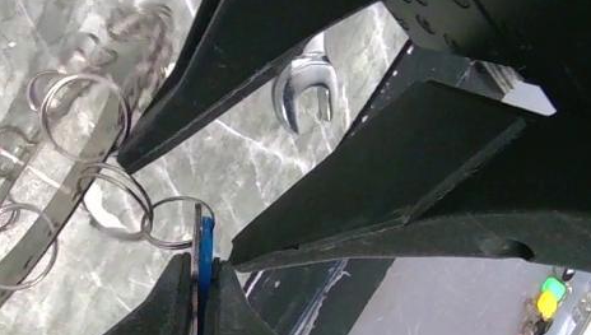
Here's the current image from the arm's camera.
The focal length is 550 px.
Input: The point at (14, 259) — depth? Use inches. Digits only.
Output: 10.3
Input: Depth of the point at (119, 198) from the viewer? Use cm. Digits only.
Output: 29.1
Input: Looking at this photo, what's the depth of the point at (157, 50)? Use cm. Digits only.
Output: 28.7
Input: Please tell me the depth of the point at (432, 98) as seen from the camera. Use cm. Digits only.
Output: 14.6
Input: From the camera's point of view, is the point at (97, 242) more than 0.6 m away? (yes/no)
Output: no
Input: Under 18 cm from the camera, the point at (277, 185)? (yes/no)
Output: no
